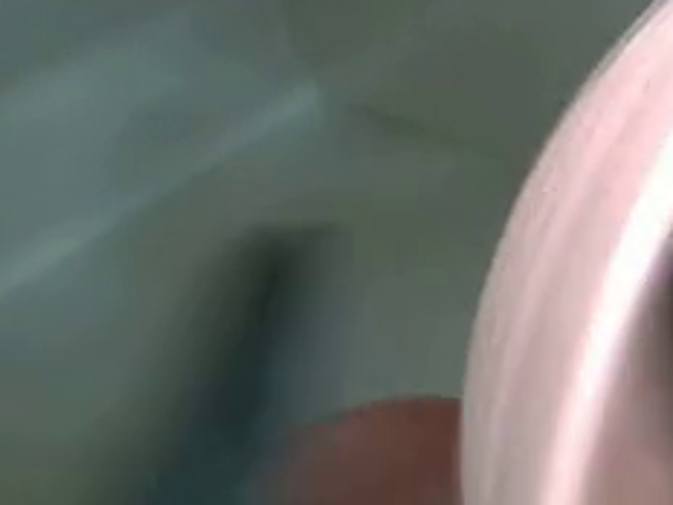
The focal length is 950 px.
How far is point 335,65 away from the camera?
617 millimetres

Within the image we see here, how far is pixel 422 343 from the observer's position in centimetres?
48.1

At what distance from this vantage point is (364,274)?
0.538 m

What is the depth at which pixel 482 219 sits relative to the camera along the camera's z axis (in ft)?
1.725

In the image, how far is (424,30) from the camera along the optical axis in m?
0.526
